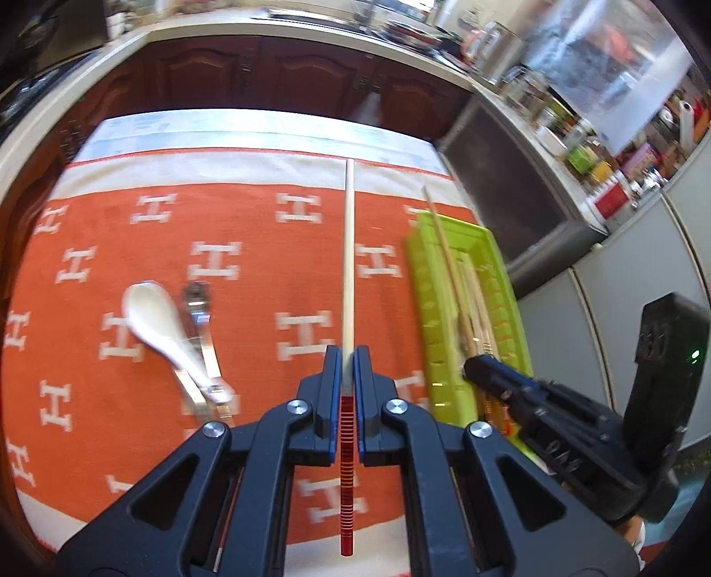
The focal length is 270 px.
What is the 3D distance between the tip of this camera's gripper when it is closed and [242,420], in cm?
12.6

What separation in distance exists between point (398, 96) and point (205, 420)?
994 millimetres

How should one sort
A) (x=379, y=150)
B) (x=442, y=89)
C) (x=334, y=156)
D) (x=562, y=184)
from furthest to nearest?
(x=442, y=89) → (x=562, y=184) → (x=379, y=150) → (x=334, y=156)

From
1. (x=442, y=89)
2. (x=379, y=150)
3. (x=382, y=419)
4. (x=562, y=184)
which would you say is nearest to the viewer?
(x=382, y=419)

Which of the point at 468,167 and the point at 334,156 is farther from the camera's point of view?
the point at 468,167

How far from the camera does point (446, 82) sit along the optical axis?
72.8 centimetres

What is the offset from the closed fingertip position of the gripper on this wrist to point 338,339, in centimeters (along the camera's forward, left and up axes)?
(11.5, 0.8, -2.1)

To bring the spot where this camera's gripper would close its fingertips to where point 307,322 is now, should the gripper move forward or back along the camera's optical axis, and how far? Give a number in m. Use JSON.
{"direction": "forward", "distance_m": 0.113}

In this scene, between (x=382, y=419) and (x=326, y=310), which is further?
(x=326, y=310)

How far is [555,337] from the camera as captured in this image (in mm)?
560

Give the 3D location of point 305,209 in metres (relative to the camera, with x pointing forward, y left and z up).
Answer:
(0.306, 0.048, 0.080)

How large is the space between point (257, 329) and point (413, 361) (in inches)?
5.96

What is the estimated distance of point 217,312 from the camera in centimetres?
22.0

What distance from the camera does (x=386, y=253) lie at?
1.025ft

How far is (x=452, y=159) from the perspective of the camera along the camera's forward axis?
91.3 cm

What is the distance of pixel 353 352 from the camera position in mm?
116

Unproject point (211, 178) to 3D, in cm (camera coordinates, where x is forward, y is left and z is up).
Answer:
(28.7, 16.5, 12.3)

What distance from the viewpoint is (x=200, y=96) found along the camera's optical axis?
2.000 feet

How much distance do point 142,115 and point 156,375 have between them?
44.5 centimetres

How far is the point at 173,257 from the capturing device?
228mm

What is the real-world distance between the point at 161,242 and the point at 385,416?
0.27 meters

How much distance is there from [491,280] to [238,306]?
296 millimetres

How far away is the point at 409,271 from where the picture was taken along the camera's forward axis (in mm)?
311

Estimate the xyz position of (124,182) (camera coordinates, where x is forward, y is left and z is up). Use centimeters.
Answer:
(24.3, 28.2, 12.2)

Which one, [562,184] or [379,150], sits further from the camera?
[562,184]

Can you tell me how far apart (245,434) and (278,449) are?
16mm

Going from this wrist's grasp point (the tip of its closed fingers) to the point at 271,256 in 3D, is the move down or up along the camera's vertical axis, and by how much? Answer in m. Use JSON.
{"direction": "up", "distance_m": 0.057}
